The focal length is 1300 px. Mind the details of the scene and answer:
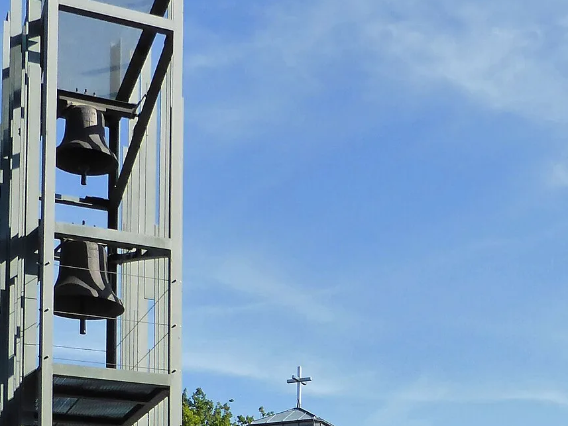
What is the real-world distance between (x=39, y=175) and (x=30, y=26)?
1933mm

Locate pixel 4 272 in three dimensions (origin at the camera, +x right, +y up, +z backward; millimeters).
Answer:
(-3075, -662, -14399)

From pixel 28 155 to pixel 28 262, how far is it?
1.14m

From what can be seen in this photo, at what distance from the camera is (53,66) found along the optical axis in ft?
43.7

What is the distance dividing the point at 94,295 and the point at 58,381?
1.01 m

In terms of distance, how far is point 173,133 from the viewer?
14.0m

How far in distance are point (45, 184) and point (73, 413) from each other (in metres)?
2.70

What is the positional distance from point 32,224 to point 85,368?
1.69 meters

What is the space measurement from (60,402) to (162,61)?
152 inches

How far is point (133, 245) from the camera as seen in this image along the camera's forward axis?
13284 millimetres

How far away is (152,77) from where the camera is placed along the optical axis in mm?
14716

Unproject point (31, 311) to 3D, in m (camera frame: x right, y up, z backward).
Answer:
(-2.59, -1.01, -13.38)

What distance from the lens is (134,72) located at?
1497 cm

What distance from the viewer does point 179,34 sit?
14.1 metres

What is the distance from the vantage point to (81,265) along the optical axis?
520 inches

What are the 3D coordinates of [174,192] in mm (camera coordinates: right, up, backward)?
(-1148, 211, -13771)

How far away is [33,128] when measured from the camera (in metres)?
13.4

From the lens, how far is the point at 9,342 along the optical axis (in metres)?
14.1
